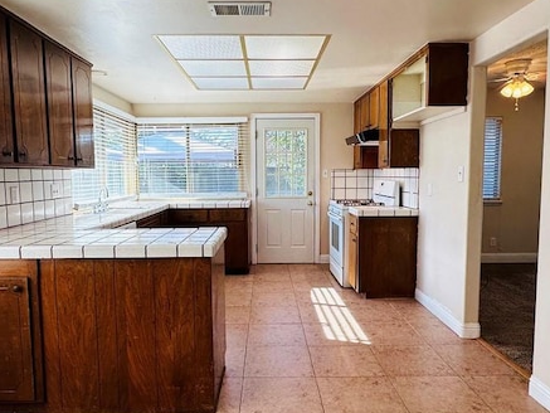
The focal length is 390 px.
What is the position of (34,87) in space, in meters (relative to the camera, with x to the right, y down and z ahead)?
(-1.51, -0.75, 2.40)

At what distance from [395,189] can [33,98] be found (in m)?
3.37

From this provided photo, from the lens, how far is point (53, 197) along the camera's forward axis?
3.12 metres

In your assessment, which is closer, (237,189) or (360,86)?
(360,86)

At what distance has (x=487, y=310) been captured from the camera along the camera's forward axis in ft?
11.4

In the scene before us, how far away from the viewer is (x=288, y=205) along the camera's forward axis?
523 cm

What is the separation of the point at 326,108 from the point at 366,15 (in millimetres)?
2879

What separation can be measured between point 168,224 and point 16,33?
2.66 metres

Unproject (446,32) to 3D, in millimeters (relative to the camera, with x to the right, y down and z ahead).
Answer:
(1146, -1171, 2600)

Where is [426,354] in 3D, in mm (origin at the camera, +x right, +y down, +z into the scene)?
(1018, 997, 2631)

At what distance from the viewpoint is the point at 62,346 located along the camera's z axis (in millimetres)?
1939

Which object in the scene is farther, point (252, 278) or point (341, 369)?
point (252, 278)

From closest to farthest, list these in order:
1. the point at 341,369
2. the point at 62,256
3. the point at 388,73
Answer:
the point at 62,256
the point at 341,369
the point at 388,73

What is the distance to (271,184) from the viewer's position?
5.20m

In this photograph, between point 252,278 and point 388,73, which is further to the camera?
point 252,278

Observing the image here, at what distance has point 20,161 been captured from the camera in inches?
89.3

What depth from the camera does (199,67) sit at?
3320mm

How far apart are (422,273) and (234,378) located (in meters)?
2.15

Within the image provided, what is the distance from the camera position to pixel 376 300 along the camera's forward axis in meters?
3.75

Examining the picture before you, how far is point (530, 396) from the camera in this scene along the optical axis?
2140 mm

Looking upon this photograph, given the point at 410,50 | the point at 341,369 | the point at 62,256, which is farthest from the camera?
the point at 410,50

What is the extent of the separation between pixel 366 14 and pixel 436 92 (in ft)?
2.93

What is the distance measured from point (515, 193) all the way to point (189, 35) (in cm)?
455
